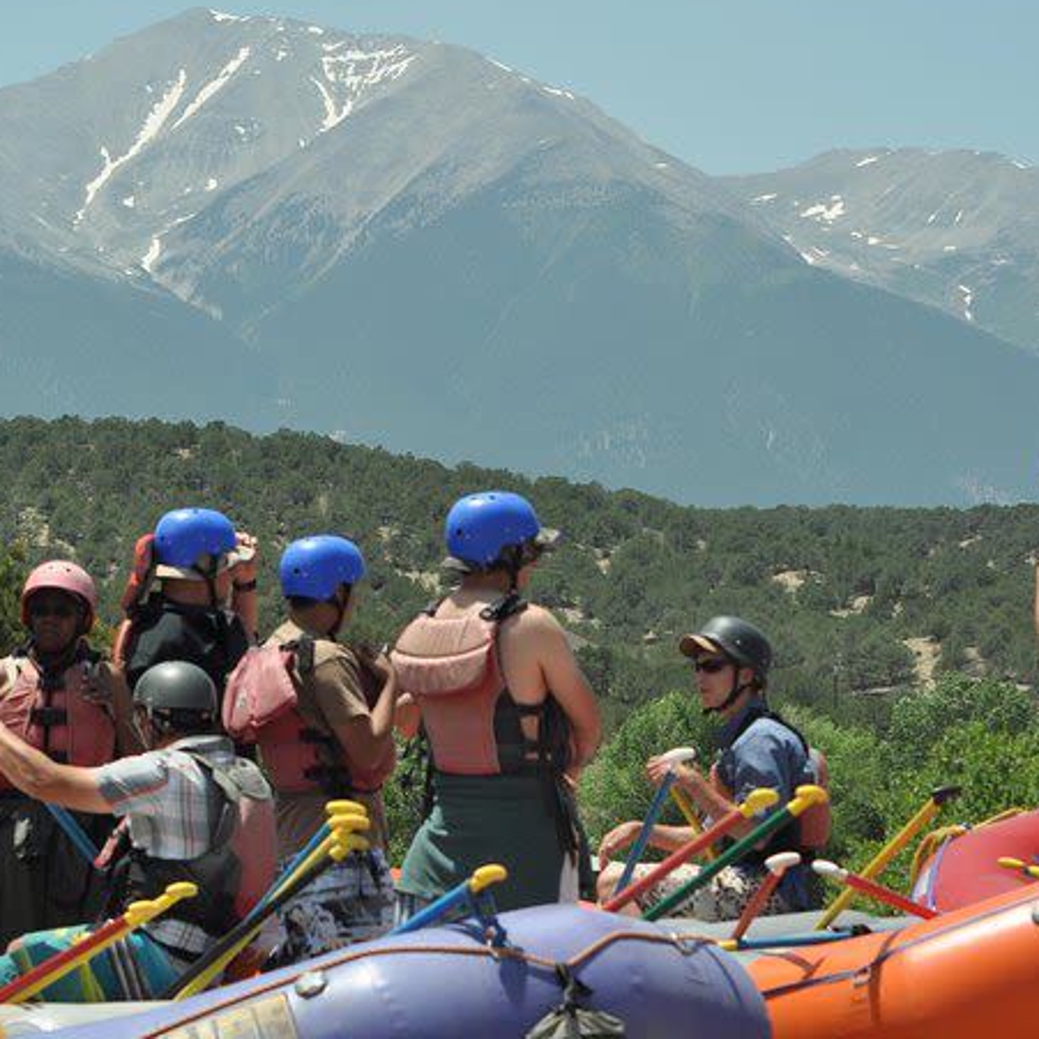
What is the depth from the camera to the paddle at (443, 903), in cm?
1121.1
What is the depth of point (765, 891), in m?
14.148
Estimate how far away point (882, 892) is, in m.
14.187
